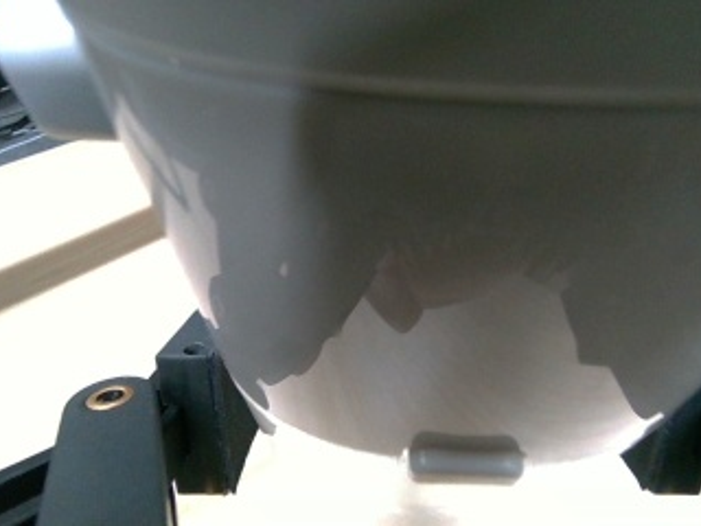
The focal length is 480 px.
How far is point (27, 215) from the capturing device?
13.23 inches

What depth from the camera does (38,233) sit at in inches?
12.66

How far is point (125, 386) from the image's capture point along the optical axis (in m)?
0.072

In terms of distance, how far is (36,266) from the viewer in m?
0.304

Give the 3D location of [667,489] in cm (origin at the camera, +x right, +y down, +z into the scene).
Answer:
(5.2, 3.7, 7.5)

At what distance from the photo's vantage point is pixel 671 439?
71 mm

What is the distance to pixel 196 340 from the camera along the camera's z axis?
79mm

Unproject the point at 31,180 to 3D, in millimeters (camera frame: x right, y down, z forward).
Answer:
(-239, -62, 371)

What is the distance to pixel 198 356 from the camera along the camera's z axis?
0.247ft

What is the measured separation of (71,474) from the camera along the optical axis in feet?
0.187
